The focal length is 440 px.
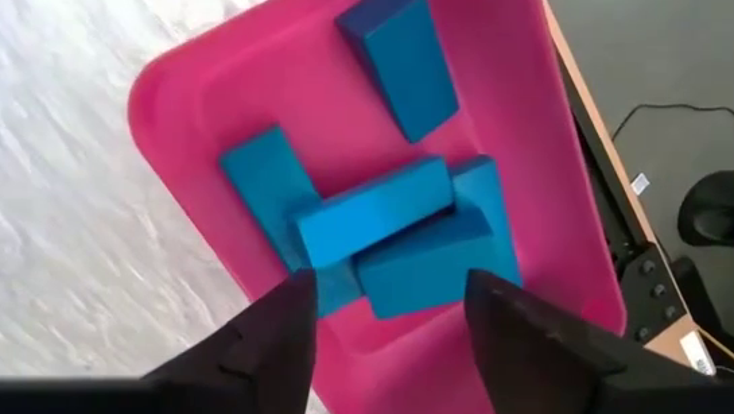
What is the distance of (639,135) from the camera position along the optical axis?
1295 millimetres

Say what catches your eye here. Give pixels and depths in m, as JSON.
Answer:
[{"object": "pink bin", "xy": [183, 97], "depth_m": 0.176}]

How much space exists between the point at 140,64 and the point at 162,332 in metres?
0.122

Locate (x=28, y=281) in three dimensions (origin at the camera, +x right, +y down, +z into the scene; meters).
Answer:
(-0.148, 0.032, 0.182)

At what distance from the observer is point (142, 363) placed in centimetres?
20.6

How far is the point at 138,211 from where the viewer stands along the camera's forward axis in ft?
0.611

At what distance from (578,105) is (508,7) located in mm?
81

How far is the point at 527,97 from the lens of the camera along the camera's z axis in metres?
0.174

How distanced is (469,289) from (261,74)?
0.429ft

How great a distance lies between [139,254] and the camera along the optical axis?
0.191 m

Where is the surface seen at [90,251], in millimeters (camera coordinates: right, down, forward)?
(-122, 20, 186)

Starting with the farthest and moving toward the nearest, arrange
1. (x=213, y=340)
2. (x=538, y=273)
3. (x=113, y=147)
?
(x=538, y=273)
(x=113, y=147)
(x=213, y=340)

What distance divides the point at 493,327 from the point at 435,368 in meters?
0.153

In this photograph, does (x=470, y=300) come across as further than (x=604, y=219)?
No

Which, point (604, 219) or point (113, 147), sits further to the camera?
point (604, 219)

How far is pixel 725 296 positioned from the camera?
1547 millimetres

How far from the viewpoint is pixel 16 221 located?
17.4 cm

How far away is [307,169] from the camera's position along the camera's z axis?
0.200m
